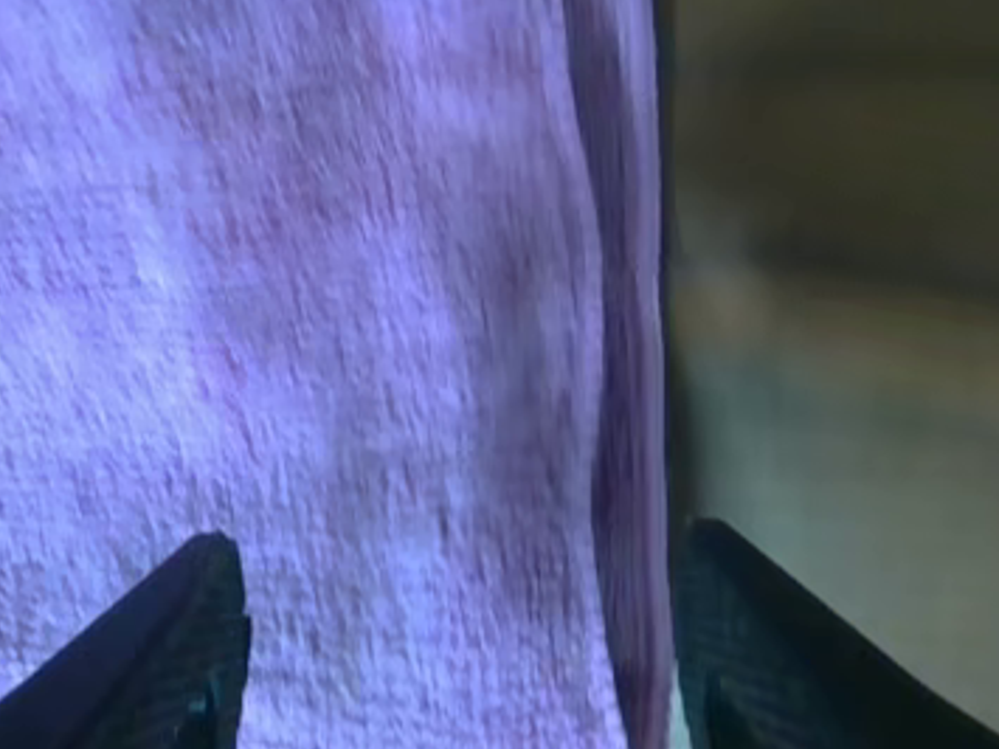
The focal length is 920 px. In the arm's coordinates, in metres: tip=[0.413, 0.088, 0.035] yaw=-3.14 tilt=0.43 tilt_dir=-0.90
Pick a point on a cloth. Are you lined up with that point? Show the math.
Cloth: at (102, 153)
Going straight down, the gripper lands at: (513, 480)
Error right in the image ≈ -0.066 m
Error up in the image ≈ 0.046 m
Image right, in the arm's axes = (cos(yaw), sin(yaw)) = (cos(-3.14), sin(-3.14)) = (-1.000, -0.002)
Image up, in the arm's axes = (-sin(yaw), cos(yaw)) = (0.002, -1.000)
Move = error right · image right + error up · image up = -0.066 · (-1.000, -0.002) + 0.046 · (0.002, -1.000) = (0.066, -0.046) m
Target = tip + move = (0.413, 0.088) + (0.066, -0.046) = (0.479, 0.042) m
Distance to move = √(0.066² + (-0.046)²) = 0.080 m
Lined up (within 0.02 m)? 0.080 ≥ 0.02, so no
